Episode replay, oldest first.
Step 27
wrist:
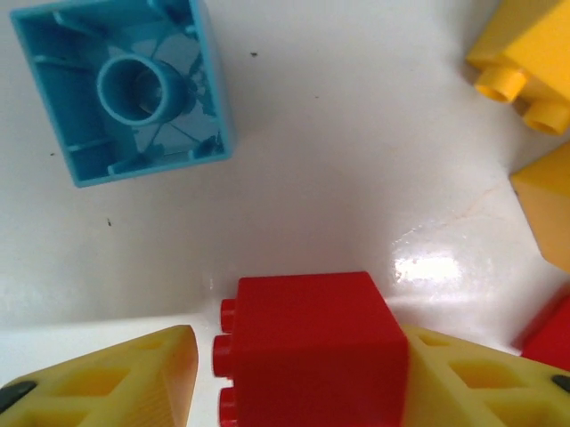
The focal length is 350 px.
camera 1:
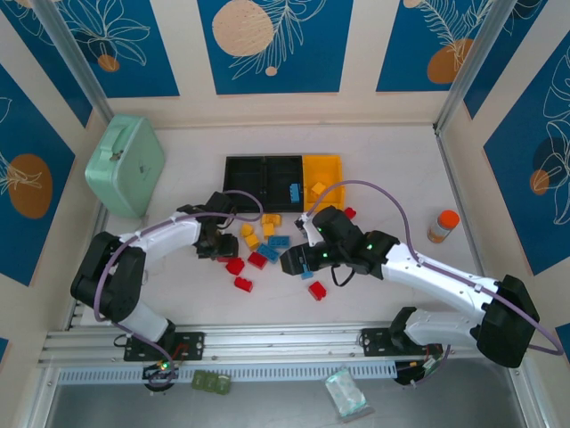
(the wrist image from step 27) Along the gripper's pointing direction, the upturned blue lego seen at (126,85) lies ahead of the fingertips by 0.9 cm.
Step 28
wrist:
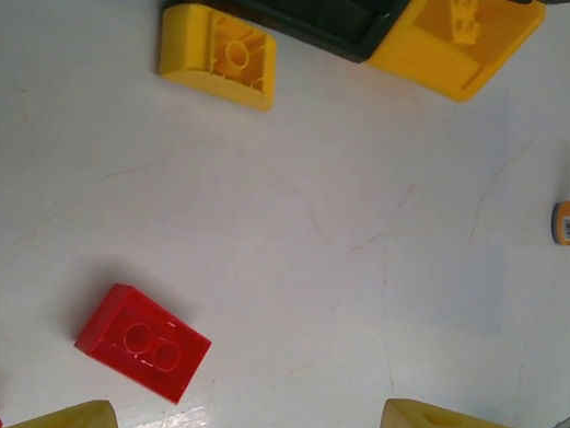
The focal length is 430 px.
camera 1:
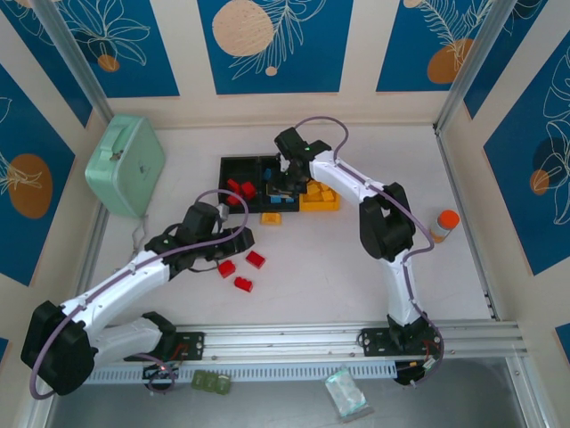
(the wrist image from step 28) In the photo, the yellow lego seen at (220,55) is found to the left of the gripper.
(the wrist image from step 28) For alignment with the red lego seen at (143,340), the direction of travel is left.
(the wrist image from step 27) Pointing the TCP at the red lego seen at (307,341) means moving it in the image up.
